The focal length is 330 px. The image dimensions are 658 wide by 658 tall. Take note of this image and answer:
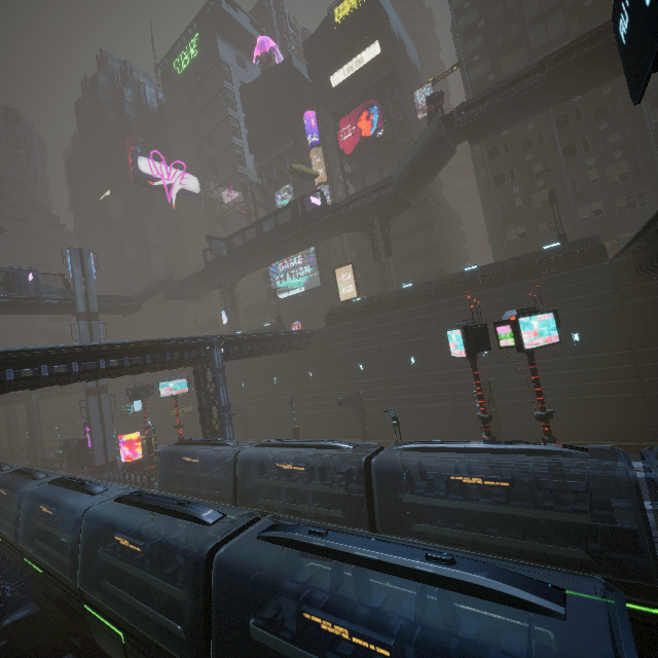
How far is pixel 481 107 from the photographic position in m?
26.6

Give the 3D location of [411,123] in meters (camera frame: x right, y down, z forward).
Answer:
(11.18, -27.70, 44.44)

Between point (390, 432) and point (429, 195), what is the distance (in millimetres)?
28696

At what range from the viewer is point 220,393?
2559 centimetres

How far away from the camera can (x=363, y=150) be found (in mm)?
45000

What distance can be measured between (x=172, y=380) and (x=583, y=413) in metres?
33.6

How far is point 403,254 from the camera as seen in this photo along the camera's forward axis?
4259 cm

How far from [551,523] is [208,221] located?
74.5 m

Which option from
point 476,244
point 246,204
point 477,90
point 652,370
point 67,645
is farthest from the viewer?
point 476,244

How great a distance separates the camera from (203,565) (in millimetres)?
8312

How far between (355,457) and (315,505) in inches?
480

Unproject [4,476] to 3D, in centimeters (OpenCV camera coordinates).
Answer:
(-2241, 1019, 2273)

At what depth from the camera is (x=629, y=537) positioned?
1039 cm

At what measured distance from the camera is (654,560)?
8.20 meters

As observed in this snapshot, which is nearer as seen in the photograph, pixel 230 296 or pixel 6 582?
pixel 6 582

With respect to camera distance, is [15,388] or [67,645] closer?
[67,645]

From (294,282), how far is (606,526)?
45.2m

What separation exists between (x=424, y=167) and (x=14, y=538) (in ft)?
131

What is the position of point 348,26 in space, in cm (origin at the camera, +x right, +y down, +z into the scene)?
(263, -4193, 4556)

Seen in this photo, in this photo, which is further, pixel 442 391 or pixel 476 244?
pixel 476 244

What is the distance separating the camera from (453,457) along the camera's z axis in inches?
933

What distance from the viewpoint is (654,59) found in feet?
17.3

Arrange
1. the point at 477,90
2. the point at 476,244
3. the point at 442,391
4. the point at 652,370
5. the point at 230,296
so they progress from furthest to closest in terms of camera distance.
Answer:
the point at 476,244, the point at 230,296, the point at 477,90, the point at 442,391, the point at 652,370
